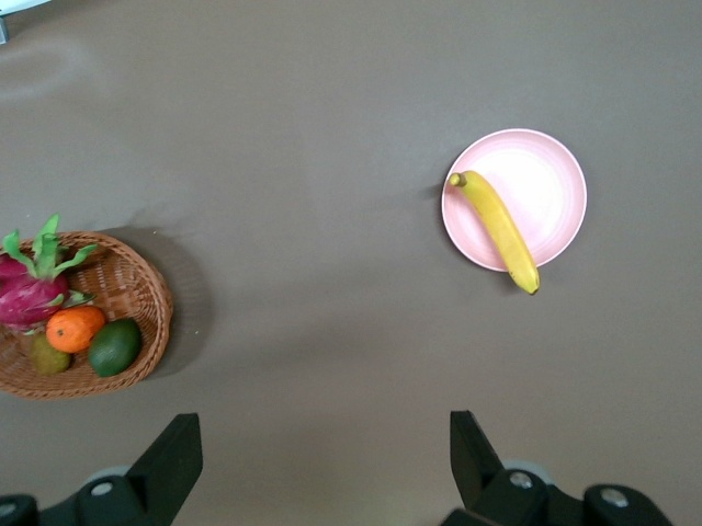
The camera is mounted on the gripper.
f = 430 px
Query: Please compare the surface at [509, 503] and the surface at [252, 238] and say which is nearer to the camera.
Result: the surface at [509, 503]
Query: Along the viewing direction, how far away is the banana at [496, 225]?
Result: 0.57 m
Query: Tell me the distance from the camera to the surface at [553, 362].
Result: 0.64 m
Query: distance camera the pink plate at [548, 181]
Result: 0.60 m
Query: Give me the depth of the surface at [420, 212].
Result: 0.62 m
